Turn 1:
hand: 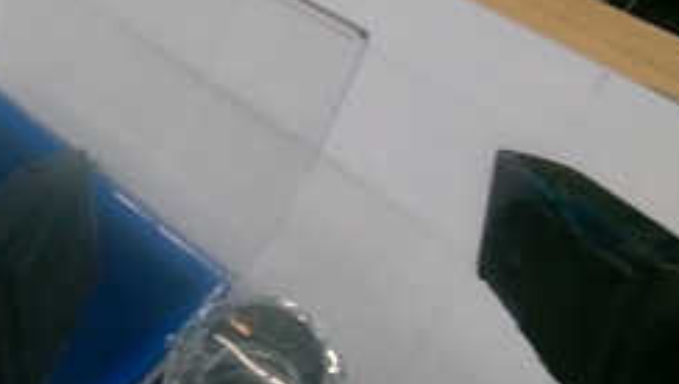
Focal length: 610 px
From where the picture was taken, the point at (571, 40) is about 36.6 cm away.
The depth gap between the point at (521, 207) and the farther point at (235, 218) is 9.2 cm.
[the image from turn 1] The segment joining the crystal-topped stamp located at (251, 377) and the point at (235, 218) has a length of 8.1 cm.
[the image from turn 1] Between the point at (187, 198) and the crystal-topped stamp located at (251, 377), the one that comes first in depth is the crystal-topped stamp located at (251, 377).
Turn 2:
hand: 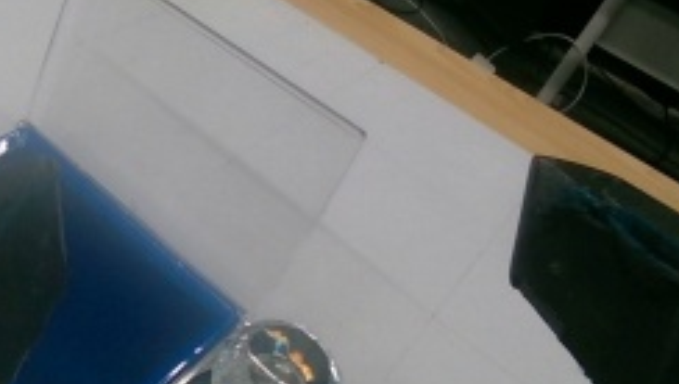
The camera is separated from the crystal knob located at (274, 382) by 15.1 cm.
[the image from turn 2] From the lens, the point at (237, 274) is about 23.2 cm away.
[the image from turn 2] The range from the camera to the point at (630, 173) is 44.2 cm.
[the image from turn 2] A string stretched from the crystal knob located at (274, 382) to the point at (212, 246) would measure 9.4 cm.
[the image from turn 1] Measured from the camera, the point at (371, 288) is 21.1 cm away.
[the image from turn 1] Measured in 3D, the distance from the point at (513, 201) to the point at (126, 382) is 11.4 cm.
